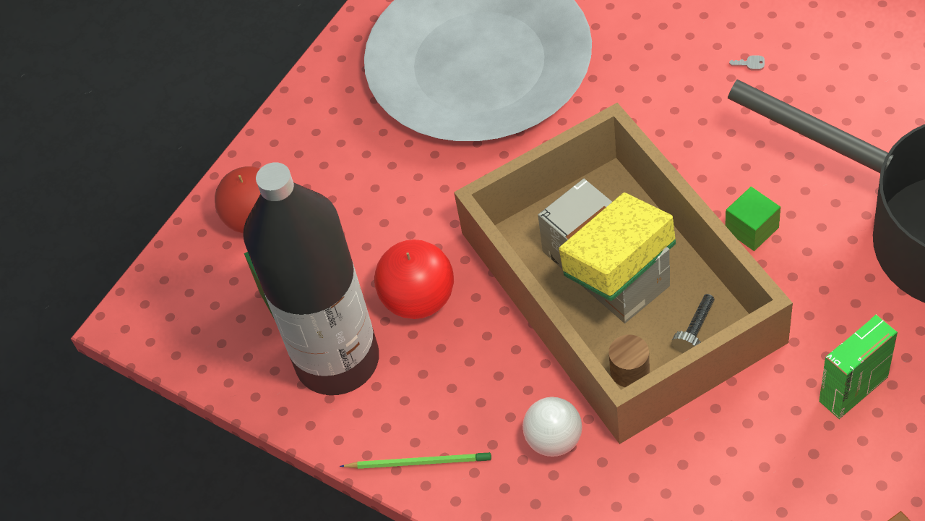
How far into the scene is the bolt at (694, 326), counting from the camera in centimetres? No need to be exact. Write numbers in words. one hundred sixty-one centimetres
What depth does the camera see the bottle at (310, 284) at in centimetres? No need to be exact. Write numbers in words. one hundred forty-seven centimetres
So how far away from us is the pencil at (420, 461) in this picture in centimetres? No need to be exact. Write numbers in words. one hundred fifty-seven centimetres
Quick one: depth of the ball at (552, 426) in centimetres? No need to be exact. Write numbers in words. one hundred fifty-three centimetres
farther from camera: point (626, 268) or point (12, 109)? point (12, 109)
Does point (204, 208) appear deeper in the image than point (337, 319)? (Y/N) Y
